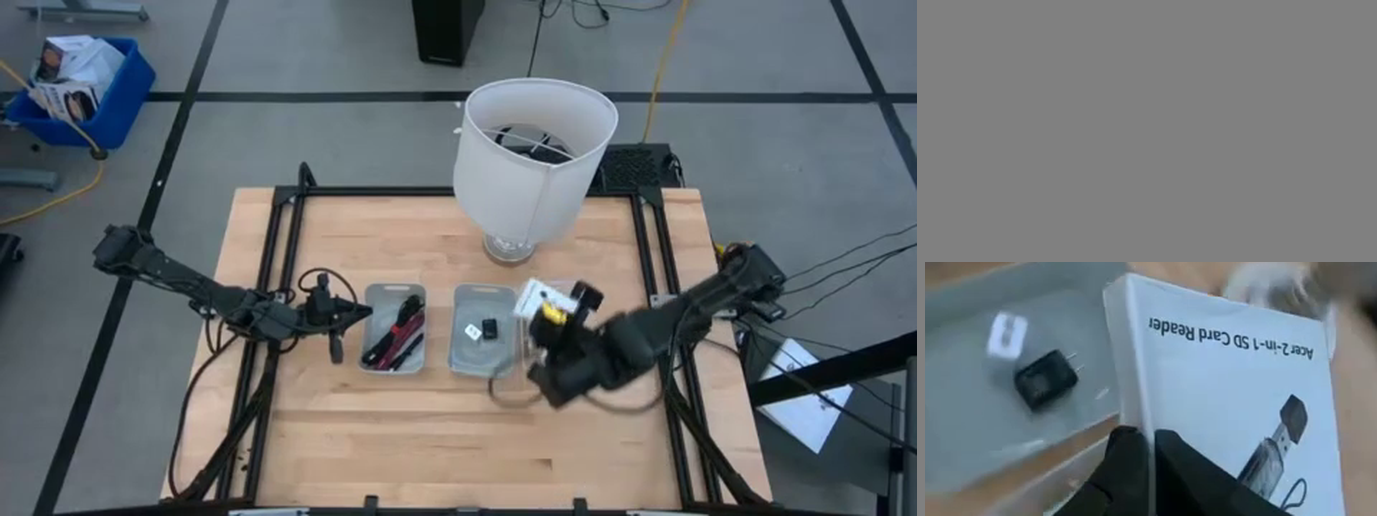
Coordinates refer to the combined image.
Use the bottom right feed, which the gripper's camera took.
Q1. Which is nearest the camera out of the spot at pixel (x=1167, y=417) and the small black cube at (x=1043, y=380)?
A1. The spot at pixel (x=1167, y=417) is the nearer one.

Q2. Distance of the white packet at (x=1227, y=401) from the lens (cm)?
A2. Estimated at 13.6 cm.

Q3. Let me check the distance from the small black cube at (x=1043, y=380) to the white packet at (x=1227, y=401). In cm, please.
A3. Straight line: 20.3 cm.

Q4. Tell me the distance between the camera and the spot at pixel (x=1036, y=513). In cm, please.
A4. The depth is 30.5 cm.

